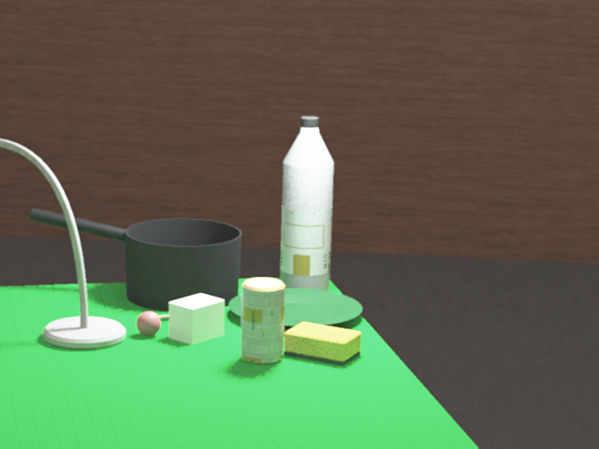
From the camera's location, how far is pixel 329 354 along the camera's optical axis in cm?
256.6

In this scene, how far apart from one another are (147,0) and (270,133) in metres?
0.640

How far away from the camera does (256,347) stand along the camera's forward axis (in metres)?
2.545

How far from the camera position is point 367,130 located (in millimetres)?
5965

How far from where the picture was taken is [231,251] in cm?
283.2

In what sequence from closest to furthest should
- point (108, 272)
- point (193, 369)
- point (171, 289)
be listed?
1. point (193, 369)
2. point (171, 289)
3. point (108, 272)

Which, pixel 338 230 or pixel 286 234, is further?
pixel 338 230

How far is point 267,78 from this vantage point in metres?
5.946

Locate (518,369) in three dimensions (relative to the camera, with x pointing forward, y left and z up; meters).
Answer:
(4.823, -0.630, -0.417)

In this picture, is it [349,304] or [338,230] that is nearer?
[349,304]

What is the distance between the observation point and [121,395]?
240.3cm

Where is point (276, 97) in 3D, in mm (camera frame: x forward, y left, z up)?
(5960, 82, 452)

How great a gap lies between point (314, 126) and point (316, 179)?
3.58 inches

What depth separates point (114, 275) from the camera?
5.667 metres

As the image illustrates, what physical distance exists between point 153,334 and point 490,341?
2540 mm

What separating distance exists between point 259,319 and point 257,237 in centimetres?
355.5

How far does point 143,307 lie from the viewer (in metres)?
2.831
